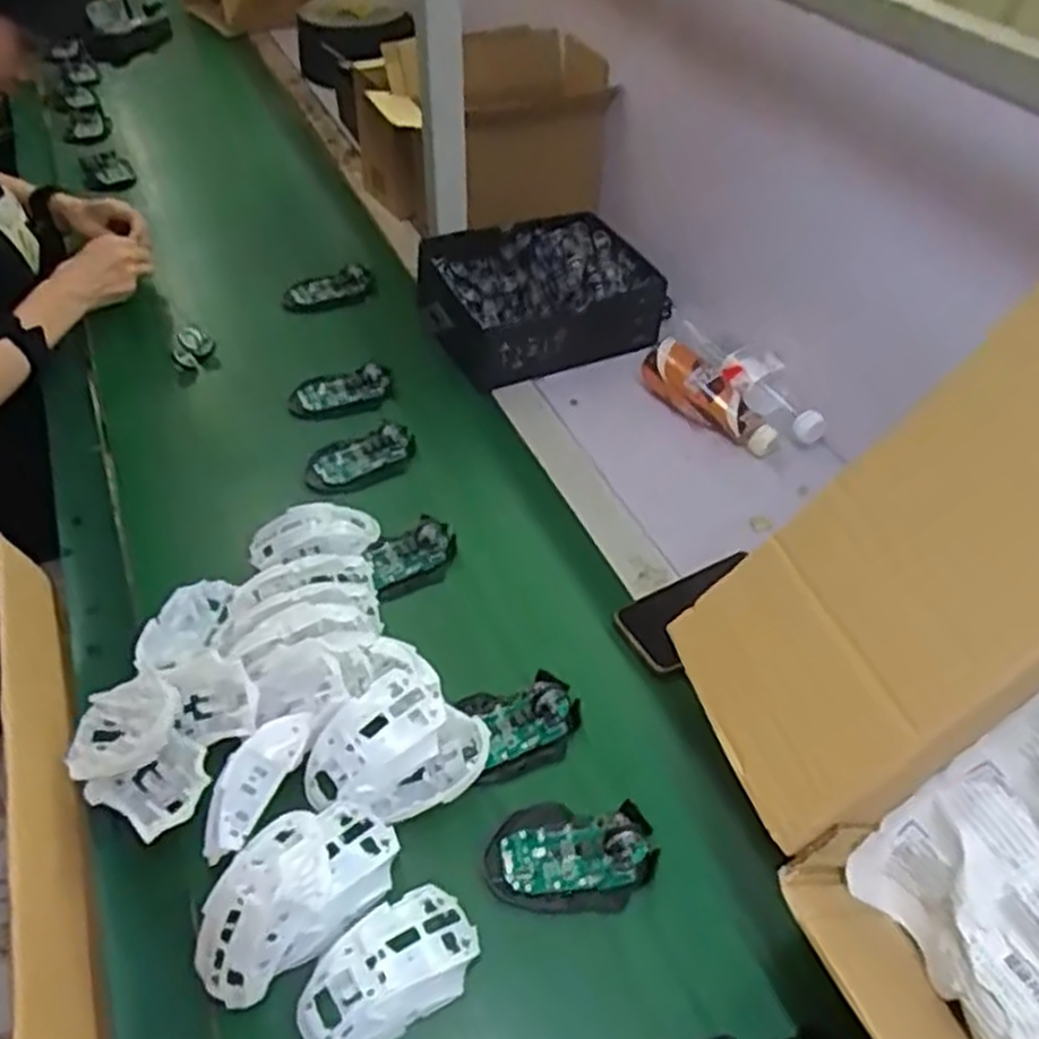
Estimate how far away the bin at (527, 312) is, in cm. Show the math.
Opposite edges: (429, 326), (665, 278)
Actual size ≈ 28.1 cm
Size in the image = √((665 - 429)² + (326 - 278)²) = 241 px
Focal length ≈ 880 px
Distance from the camera = focal length · actual size / size in the image = 880 · 28.1 / 241 = 102.6 cm
